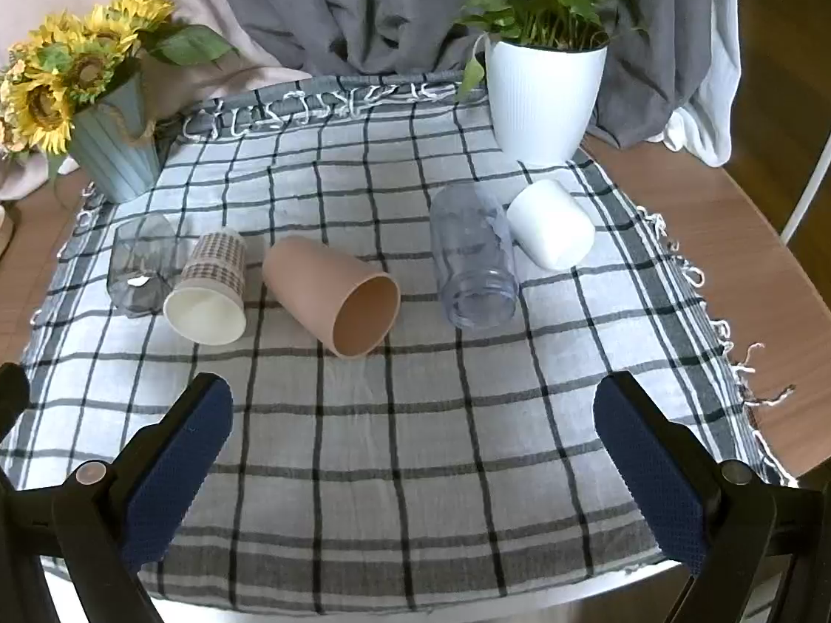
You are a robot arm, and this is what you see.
Query: how wide the tan cup at x=341, y=298 is? Reply in plain English.
Result: Just about 0.067 meters.
Query: Along its longest axis, how long is the tan cup at x=341, y=298? Reply in plain English.
Result: About 0.121 meters.
Query: Camera distance of the white cup at x=551, y=227? Reply in plain English.
Result: Somewhere near 0.383 meters.
Query: Which of the two, the tan cup at x=341, y=298 or the green plant at x=551, y=1, is further from the camera? Reply in plain English.
Result: The more distant is the green plant.
Query: Need depth of the patterned paper cup at x=206, y=304 from the camera. Reply in plain English.
Result: Estimated at 0.355 meters.
